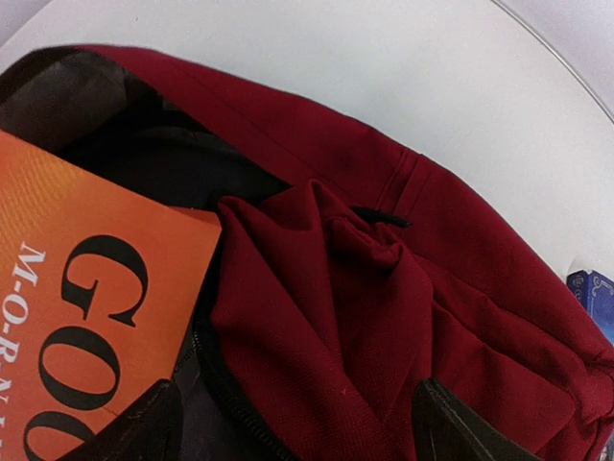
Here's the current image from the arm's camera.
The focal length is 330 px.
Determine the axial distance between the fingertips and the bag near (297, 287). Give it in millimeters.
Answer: Around 74 mm forward.
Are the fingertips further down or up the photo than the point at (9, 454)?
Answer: In the photo, the fingertips appear further up.
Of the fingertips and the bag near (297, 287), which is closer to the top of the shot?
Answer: The bag near (297, 287) is nearer the top of the shot than the fingertips.
